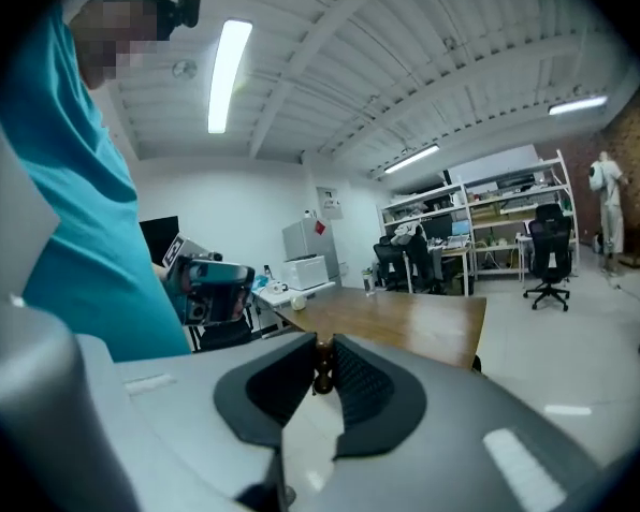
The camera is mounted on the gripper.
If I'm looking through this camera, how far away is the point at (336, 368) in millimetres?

~97 mm

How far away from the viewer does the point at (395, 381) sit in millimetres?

~49 mm

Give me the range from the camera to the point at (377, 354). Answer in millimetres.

~72 mm

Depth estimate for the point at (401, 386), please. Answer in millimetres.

~46 mm

